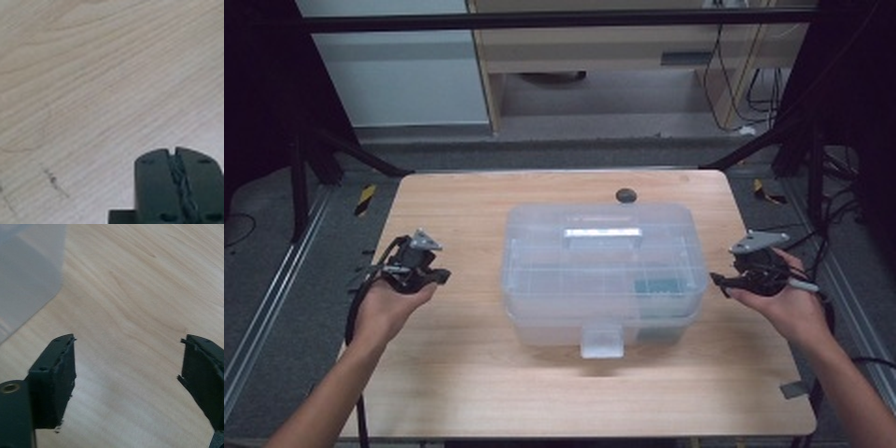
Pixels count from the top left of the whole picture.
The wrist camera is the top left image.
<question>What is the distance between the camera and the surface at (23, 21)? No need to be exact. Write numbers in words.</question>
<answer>Twenty-two centimetres.</answer>
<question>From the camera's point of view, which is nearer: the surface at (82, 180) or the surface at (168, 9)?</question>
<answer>The surface at (82, 180).</answer>
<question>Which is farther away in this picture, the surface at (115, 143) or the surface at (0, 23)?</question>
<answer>The surface at (0, 23).</answer>
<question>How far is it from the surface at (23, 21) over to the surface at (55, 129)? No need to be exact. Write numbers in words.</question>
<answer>Six centimetres.</answer>
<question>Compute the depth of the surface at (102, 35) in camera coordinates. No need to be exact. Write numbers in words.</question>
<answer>Twenty-one centimetres.</answer>
